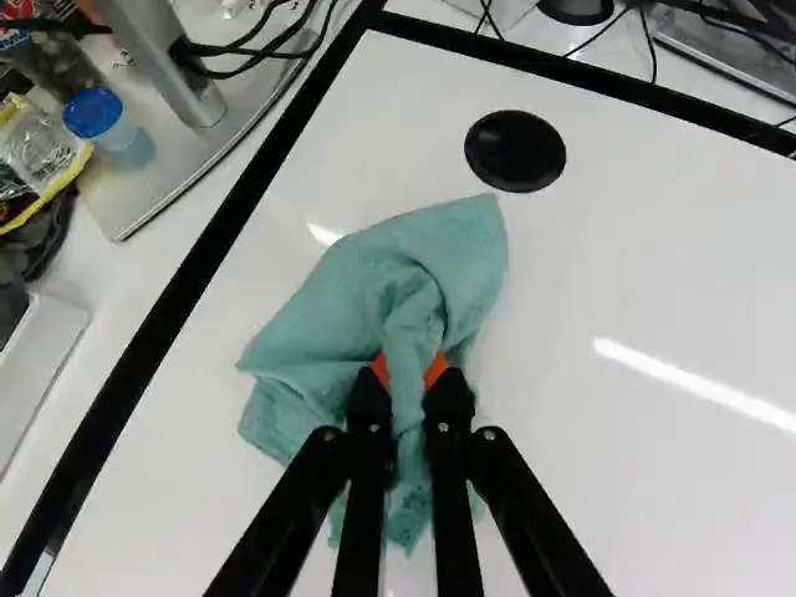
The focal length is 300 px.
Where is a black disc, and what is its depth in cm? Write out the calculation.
Pixel: (515, 149)
Opposite edges: (464, 151), (565, 151)
Size in the image = 565 - 464 = 101 px
Actual size ≈ 8.9 cm
Depth = focal length · actual size / size in the image = 300 · 8.9 / 101 = 26.4 cm
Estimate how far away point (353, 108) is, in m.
0.275
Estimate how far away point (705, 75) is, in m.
0.281
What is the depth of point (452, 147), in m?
0.264
